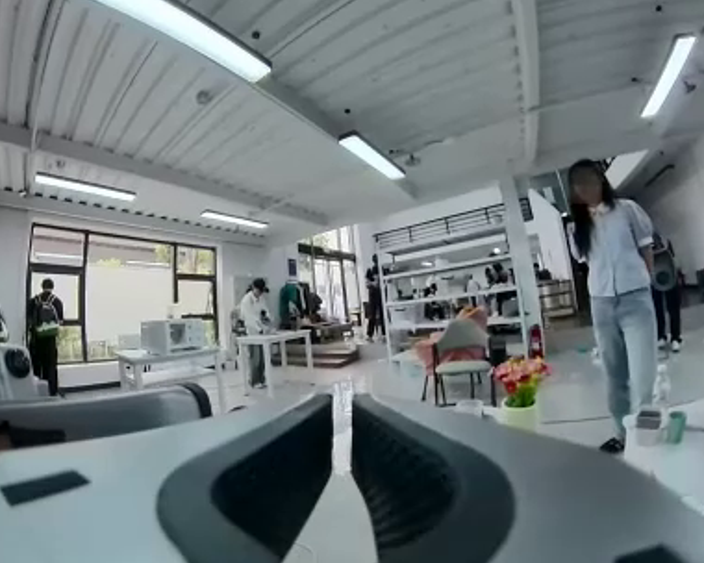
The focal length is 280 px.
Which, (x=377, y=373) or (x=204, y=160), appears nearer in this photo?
(x=204, y=160)

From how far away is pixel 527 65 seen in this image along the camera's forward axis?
173.4cm

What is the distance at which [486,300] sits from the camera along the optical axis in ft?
13.595

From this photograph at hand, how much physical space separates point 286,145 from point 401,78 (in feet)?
4.901

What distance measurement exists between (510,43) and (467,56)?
0.381 m

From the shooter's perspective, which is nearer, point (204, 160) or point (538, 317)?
point (204, 160)

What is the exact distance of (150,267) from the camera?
4.624 metres

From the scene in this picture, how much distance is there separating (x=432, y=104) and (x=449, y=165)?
1.550m

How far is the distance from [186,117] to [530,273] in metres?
4.481

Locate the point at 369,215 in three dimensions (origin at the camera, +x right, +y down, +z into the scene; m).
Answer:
(0.335, -1.224, 5.091)

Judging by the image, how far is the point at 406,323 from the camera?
4.147 metres

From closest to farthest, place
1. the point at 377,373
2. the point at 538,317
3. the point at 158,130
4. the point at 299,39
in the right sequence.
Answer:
the point at 299,39 → the point at 158,130 → the point at 538,317 → the point at 377,373

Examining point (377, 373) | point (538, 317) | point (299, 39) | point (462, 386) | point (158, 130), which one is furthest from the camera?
point (377, 373)

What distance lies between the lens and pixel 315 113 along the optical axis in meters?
2.325

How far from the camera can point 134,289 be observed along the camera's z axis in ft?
14.214

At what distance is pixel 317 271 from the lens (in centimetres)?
592.5

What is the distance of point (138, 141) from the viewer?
2294 mm

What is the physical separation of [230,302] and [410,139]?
4511 mm

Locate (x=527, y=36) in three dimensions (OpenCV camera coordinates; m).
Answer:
(1.316, -1.760, 1.410)

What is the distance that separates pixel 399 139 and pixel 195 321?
2954mm

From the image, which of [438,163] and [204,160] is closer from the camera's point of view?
[204,160]

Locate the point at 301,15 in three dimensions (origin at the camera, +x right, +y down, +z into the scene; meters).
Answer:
(-0.325, -1.758, 1.367)

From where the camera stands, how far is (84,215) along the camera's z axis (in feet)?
11.025
